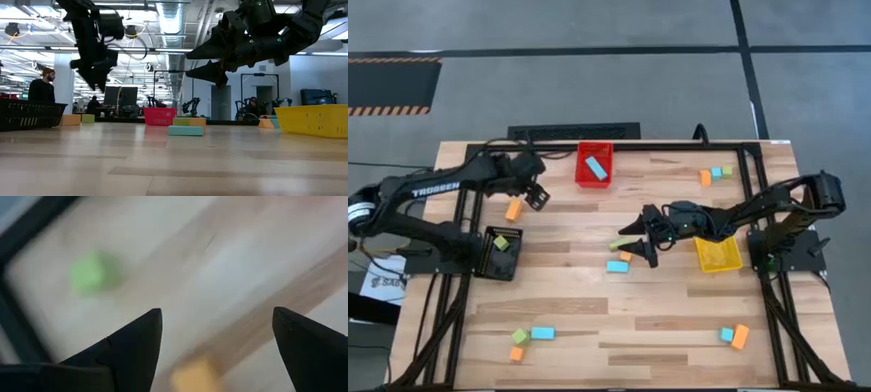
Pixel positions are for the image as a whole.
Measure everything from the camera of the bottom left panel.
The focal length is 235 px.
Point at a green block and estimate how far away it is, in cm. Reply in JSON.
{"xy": [92, 273], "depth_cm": 20.0}
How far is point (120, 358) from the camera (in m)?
0.063
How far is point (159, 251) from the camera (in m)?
0.221
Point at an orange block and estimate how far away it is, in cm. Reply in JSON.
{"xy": [197, 380], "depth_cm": 18.0}
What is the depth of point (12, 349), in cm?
22.5
